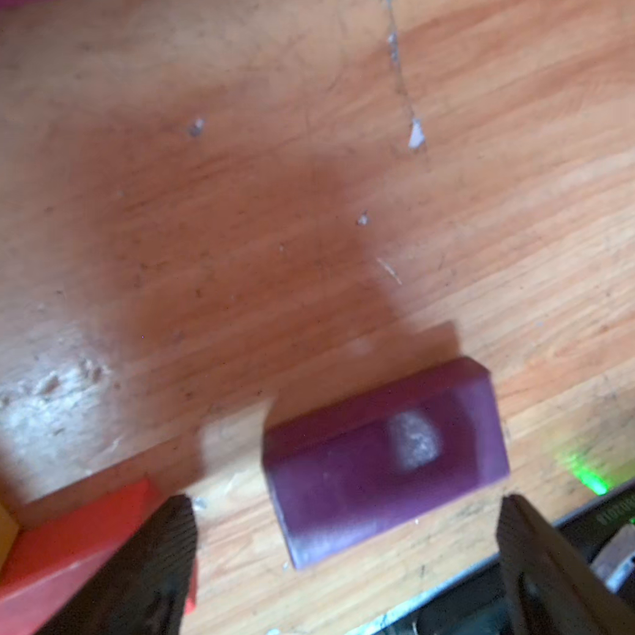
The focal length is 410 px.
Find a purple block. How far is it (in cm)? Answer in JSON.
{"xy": [383, 456], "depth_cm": 10.1}
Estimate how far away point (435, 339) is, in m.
0.113
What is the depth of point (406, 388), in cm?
10.8
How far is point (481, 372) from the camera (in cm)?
10.7
